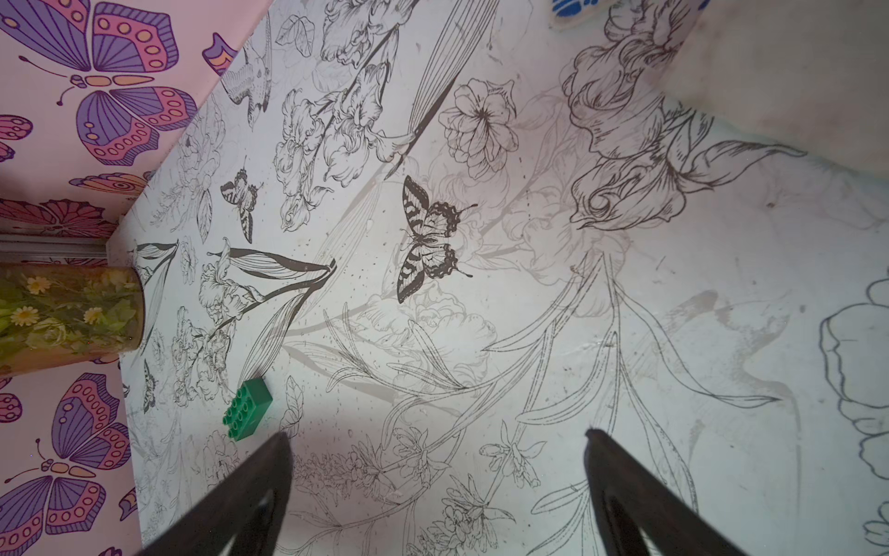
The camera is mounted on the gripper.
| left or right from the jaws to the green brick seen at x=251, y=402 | Left. |
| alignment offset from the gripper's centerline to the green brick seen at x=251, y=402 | 0.199m left, 0.176m down. |
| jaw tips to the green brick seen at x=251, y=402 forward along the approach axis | 0.175m. |
